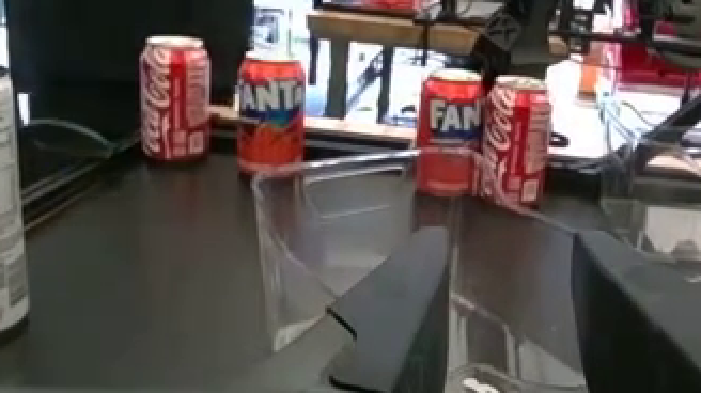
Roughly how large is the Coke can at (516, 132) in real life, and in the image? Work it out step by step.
Real span ≈ 12.6 cm
Endpoints: (510, 204), (521, 78)
Apparent span = √((521 - 510)² + (204 - 78)²) = 126 px
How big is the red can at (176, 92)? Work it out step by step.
Real span ≈ 13.1 cm
Endpoints: (176, 37), (176, 161)
Apparent span = 161 - 37 = 124 px
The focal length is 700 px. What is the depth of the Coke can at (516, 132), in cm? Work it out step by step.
Distance = focal length · real span / apparent span = 700 · 12.6 / 126 = 70.0 cm
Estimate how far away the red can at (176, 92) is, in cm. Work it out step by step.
Distance = focal length · real span / apparent span = 700 · 13.1 / 124 = 74.0 cm
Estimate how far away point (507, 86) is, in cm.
67.0
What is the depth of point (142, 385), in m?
0.386
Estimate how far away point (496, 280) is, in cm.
54.5
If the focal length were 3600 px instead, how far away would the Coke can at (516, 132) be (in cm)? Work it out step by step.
Distance = focal length · real span / apparent span = 3600 · 12.6 / 126 = 360.0 cm
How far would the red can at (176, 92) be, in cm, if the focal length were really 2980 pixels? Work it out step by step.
Distance = focal length · real span / apparent span = 2980 · 13.1 / 124 = 314.8 cm
